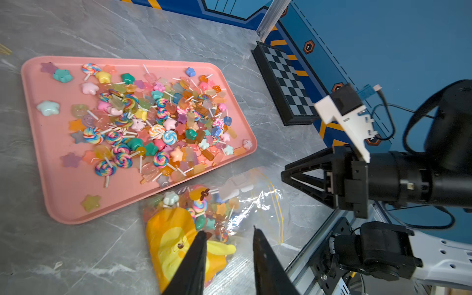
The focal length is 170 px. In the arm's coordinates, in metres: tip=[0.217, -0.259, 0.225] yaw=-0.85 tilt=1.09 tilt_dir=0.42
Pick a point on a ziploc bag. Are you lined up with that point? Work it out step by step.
Ziploc bag: pixel (220, 210)
Spot straight below the gripper: (170, 245)
Gap right in the image ≈ 0.056 m
Gap up in the image ≈ 0.041 m
Image right, in the arm's axes = (cos(yaw), sin(yaw)) = (cos(-0.85), sin(-0.85)) = (0.660, -0.751)
Image up, in the arm's axes = (-sin(yaw), cos(yaw)) = (0.751, 0.660)
Move = gap right × image right + gap up × image up = 0.056 × (0.660, -0.751) + 0.041 × (0.751, 0.660) = (0.068, -0.015) m
Target = tip + move = (0.217, -0.259) + (0.068, -0.015) = (0.285, -0.274) m
Length of the move = √(0.068² + (-0.015)²) = 0.070 m
Lined up (within 0.02 m)? 0.070 ≥ 0.02, so no
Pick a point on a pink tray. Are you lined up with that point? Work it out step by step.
Pink tray: pixel (67, 183)
Spot straight below the gripper: (170, 245)
Gap right in the image ≈ -0.142 m
Gap up in the image ≈ 0.069 m
Image right, in the arm's axes = (cos(yaw), sin(yaw)) = (cos(-0.85), sin(-0.85)) = (0.660, -0.751)
Image up, in the arm's axes = (-sin(yaw), cos(yaw)) = (0.751, 0.660)
Move = gap right × image right + gap up × image up = -0.142 × (0.660, -0.751) + 0.069 × (0.751, 0.660) = (-0.042, 0.152) m
Target = tip + move = (0.217, -0.259) + (-0.042, 0.152) = (0.175, -0.107) m
Length of the move = √((-0.042)² + 0.152²) = 0.158 m
Lined up (within 0.02 m)? 0.158 ≥ 0.02, so no
